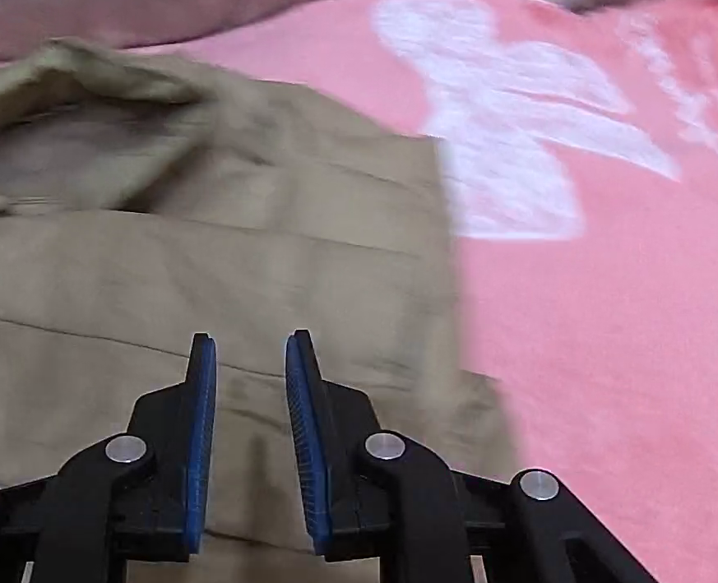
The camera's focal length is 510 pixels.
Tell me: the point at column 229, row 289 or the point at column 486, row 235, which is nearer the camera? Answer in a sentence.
That would be the point at column 229, row 289.
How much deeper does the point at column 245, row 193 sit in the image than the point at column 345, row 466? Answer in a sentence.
I'd say 7.3 inches.
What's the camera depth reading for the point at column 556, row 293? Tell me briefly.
Roughly 10.7 inches.
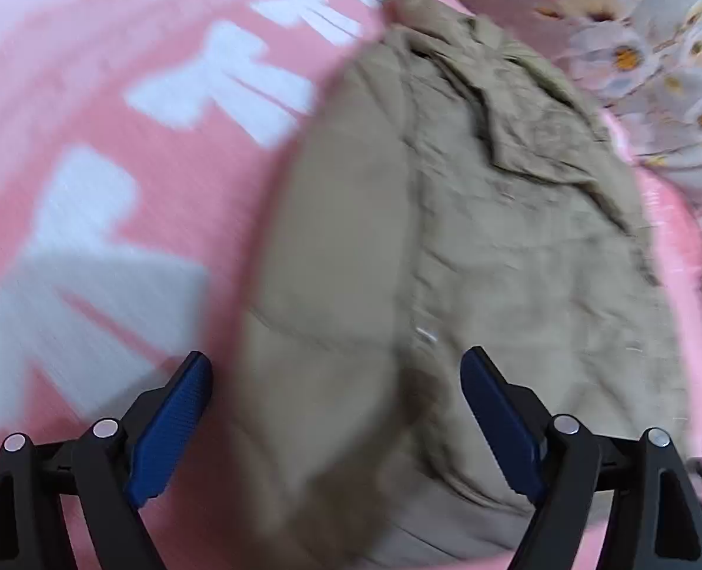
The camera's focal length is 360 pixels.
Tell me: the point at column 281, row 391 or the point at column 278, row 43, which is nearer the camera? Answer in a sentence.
That would be the point at column 281, row 391.
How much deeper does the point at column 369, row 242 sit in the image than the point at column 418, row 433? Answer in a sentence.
I'd say 1.0 inches.
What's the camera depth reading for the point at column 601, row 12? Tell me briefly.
Roughly 15.1 inches.
